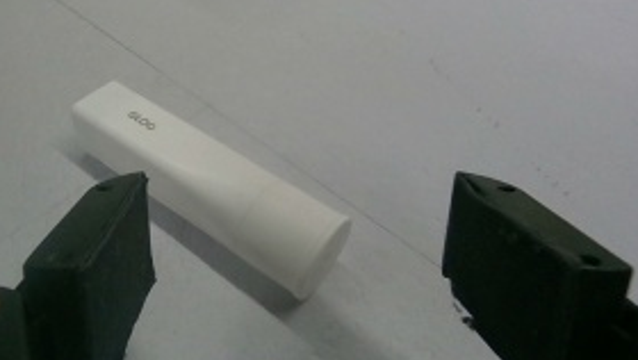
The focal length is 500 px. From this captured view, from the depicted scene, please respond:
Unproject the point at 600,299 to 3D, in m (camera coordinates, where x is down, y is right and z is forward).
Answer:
(0.016, 0.038, 0.073)

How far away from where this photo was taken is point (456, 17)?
0.245 meters

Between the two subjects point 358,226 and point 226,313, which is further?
point 358,226

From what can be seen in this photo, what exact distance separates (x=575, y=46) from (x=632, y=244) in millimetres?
111

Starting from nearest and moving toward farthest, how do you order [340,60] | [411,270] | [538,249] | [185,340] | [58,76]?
[538,249] → [185,340] → [411,270] → [58,76] → [340,60]

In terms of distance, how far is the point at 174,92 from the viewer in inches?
7.21

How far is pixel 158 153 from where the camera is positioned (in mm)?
136

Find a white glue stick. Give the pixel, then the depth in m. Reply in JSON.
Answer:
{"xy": [213, 185], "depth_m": 0.131}

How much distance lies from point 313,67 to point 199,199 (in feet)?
0.310

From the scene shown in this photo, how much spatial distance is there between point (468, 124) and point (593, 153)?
0.046 metres

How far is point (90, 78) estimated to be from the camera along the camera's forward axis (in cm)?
18.1

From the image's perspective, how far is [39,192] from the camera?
5.70 inches

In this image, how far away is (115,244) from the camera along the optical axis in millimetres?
72

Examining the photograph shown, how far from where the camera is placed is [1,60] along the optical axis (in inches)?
7.09

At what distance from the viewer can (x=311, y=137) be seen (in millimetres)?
178

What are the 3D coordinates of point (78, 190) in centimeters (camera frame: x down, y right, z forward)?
(0.3, -7.6, 14.8)

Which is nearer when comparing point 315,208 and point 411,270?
point 315,208
